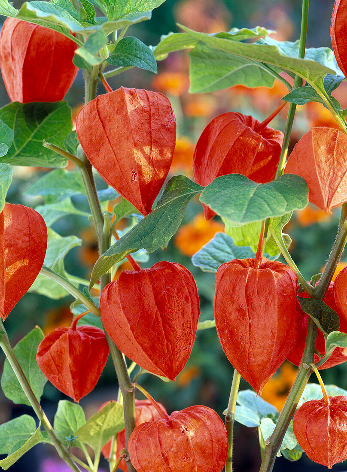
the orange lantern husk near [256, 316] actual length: 58 mm
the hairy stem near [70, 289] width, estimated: 4 mm
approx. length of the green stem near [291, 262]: 37 mm
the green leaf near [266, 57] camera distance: 314 mm
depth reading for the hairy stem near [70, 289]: 383 mm
